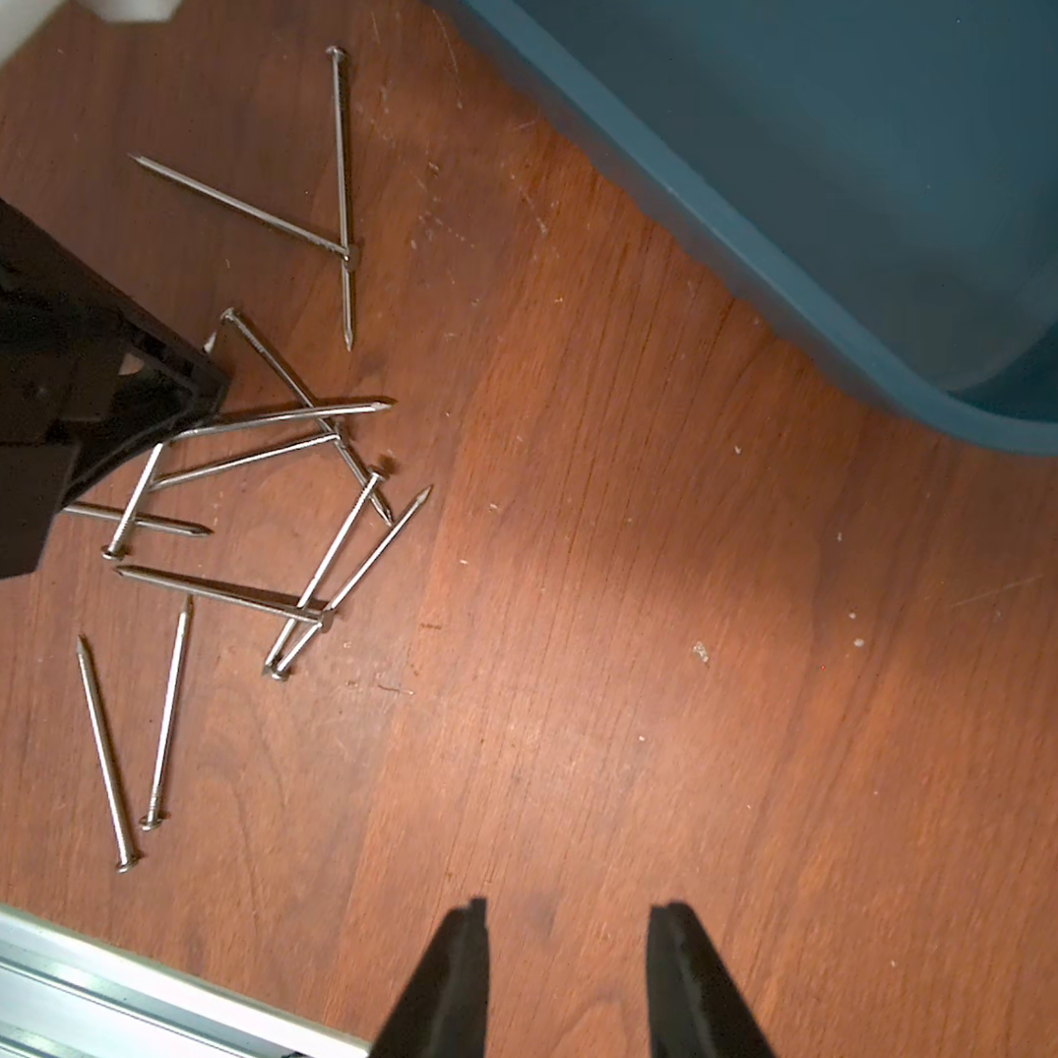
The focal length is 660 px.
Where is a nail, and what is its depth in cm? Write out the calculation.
Pixel: (90, 677)
Edge pixels: (86, 639), (129, 868)
Span in the image = √((129 - 86)² + (868 - 639)²) = 233 px
Actual span ≈ 7.1 cm
Distance = focal length × actual span / span in the image = 660 × 7.1 / 233 = 20.1 cm
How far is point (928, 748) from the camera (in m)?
0.198
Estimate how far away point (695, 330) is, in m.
0.187
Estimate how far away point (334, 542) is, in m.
0.198
